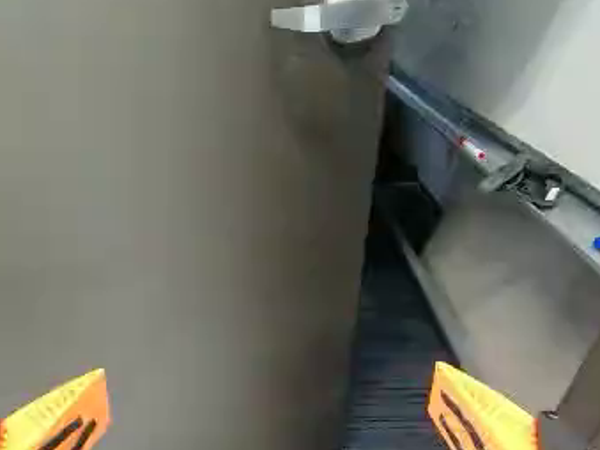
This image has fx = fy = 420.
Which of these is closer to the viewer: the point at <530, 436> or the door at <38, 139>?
the point at <530, 436>
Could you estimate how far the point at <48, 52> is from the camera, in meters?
approx. 0.385 meters
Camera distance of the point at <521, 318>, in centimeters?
approx. 114.1 centimeters
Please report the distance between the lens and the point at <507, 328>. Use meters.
approx. 1.192 meters
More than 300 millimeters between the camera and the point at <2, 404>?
yep
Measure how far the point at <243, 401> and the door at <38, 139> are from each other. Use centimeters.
approx. 55.8 centimeters
